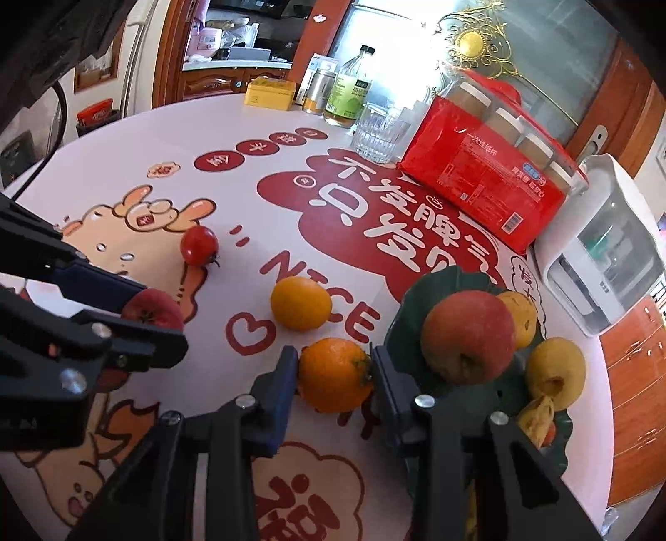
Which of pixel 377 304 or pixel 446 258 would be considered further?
pixel 446 258

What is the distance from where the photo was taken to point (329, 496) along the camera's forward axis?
3.97 inches

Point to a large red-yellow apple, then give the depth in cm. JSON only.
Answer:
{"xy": [467, 335], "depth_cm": 12.9}

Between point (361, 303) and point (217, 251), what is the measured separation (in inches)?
4.29

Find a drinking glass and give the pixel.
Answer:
[378,135]

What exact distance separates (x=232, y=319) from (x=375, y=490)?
13.3cm

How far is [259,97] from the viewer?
0.402 meters

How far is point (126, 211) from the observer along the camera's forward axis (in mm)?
162

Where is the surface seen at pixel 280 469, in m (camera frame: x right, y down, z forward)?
(-0.027, 0.094, 0.104)

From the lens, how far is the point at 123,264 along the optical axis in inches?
5.36

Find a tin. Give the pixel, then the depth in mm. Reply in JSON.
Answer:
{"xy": [317, 92], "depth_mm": 435}

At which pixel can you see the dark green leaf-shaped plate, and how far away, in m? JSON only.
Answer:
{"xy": [402, 329], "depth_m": 0.154}

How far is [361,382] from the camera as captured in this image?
108mm

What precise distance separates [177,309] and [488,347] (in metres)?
0.165

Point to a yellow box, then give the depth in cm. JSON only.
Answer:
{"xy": [269, 92], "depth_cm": 39.9}

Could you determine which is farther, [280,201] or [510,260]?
[510,260]

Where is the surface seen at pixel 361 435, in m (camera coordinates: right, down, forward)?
(0.016, 0.086, 0.129)

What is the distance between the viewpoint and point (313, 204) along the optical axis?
246mm

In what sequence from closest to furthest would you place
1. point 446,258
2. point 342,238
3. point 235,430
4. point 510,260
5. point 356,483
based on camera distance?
point 235,430, point 356,483, point 342,238, point 446,258, point 510,260

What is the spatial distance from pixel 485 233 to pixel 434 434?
41.1 centimetres

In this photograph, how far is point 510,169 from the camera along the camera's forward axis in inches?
11.43

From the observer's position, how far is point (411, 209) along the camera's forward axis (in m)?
0.315

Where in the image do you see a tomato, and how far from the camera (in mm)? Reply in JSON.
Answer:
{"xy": [199, 245], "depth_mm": 146}
